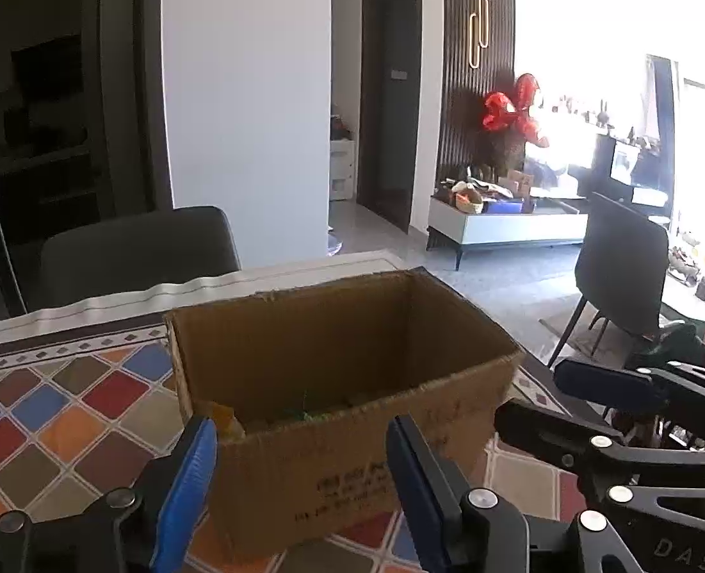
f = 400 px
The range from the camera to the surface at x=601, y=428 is 11 cm.
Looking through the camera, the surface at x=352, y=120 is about 352 cm away.
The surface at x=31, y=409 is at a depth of 34 cm.
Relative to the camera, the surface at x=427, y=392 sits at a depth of 22 cm.
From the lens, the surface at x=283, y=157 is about 139 cm away.
